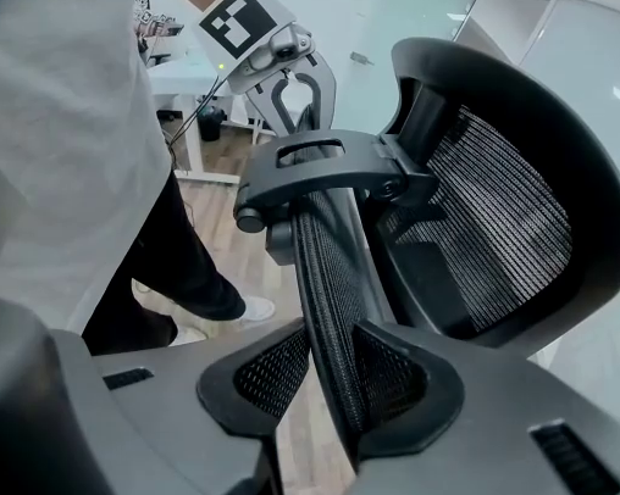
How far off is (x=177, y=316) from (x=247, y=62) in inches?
38.77

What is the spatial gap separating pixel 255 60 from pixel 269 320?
90.8 centimetres

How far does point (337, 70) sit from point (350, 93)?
257mm

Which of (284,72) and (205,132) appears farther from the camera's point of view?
(205,132)

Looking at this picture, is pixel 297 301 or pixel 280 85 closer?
pixel 280 85

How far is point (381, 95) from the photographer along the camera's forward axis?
4.438ft

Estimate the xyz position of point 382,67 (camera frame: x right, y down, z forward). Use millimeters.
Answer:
(619, -1617, 1119)

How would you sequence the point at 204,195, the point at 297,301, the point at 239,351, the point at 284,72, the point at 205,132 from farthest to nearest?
the point at 205,132 > the point at 204,195 > the point at 297,301 > the point at 284,72 > the point at 239,351

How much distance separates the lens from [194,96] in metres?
0.680

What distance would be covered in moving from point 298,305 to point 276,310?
112mm

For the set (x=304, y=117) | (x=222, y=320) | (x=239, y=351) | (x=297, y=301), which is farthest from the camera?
(x=297, y=301)

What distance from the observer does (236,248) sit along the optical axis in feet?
3.227

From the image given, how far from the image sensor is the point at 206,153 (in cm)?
133.4

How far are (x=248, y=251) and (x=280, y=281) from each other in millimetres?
235

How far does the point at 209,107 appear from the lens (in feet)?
4.054

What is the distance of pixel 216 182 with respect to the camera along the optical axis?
117.4 cm

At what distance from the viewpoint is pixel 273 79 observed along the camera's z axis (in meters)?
0.166

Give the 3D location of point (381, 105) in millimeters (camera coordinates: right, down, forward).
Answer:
(696, -1428, 1439)

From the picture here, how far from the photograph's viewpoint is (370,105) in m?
1.445

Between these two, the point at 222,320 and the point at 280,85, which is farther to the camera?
the point at 222,320

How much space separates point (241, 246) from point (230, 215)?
234 millimetres

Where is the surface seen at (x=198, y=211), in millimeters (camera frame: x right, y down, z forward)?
(-682, -204, 1033)

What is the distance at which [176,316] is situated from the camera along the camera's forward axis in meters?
0.766
